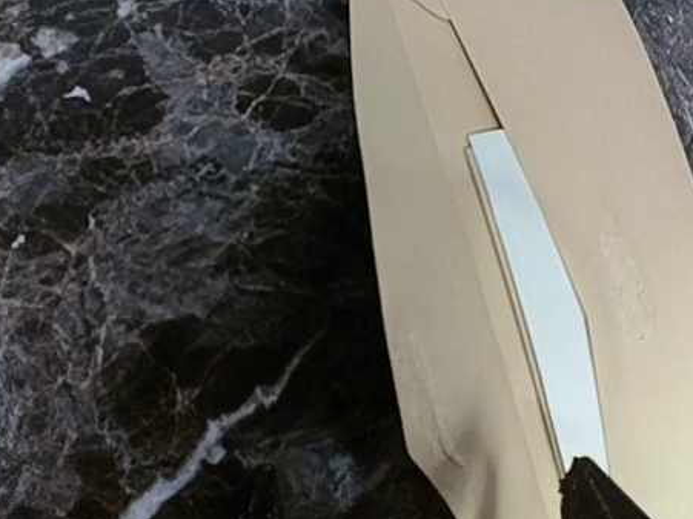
Does the TCP fall short of the narrow white strip at 546,295 after 4 centimeters along its heading? True or false?
Answer:
true
What's the horizontal offset of the envelope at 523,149 from the tool tip in this view in cm? Answer in a sentence.
Answer:
The left/right gap between the gripper fingers and the envelope measures 2.9 centimeters to the right.
Please give the horizontal and the vertical move that line up the jaws with the narrow white strip at 546,295. Report lengths in cm. Answer in a sentence.
Answer:
The alignment correction needed for the narrow white strip at 546,295 in the end effector's frame is 3.5 centimeters to the right and 0.6 centimeters up.
What's the distance to the envelope from the camera position in cm? Answer in a sentence.
Answer:
The envelope lies at roughly 15.2 centimeters from the camera.
